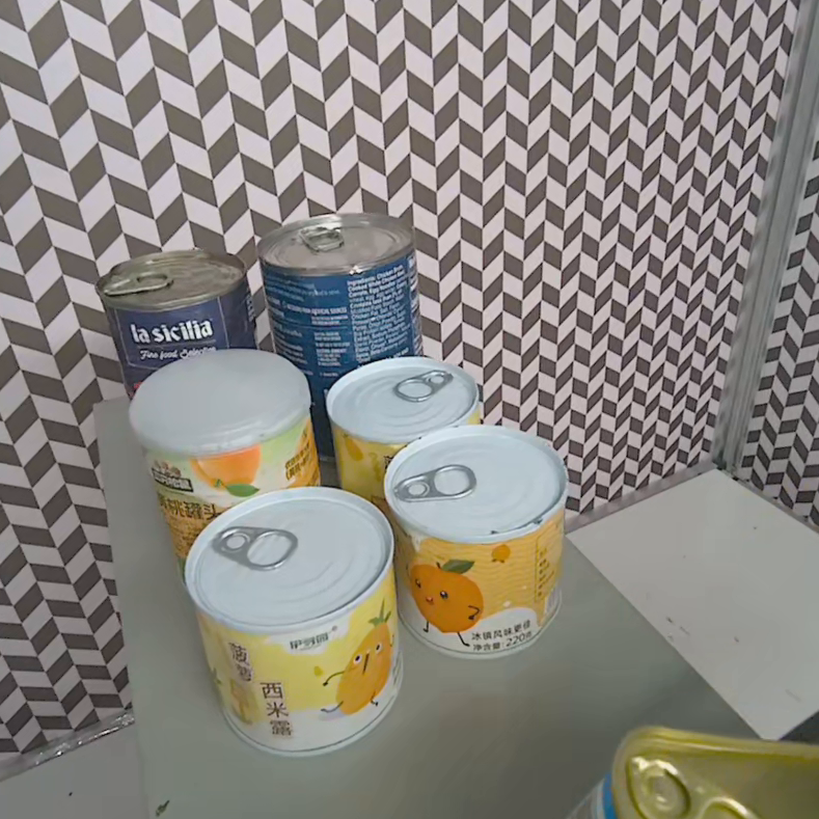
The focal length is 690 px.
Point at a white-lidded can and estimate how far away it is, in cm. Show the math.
Location: (294, 557)
Edges: (204, 645), (395, 597)
Apparent size = √((395 − 204)² + (645 − 597)²) = 197 px
Actual size ≈ 6.9 cm
Depth = focal length × actual size / apparent size = 690 × 6.9 / 197 = 24.2 cm
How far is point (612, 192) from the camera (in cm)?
74.4
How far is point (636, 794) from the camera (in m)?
0.152
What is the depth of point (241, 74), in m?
0.527
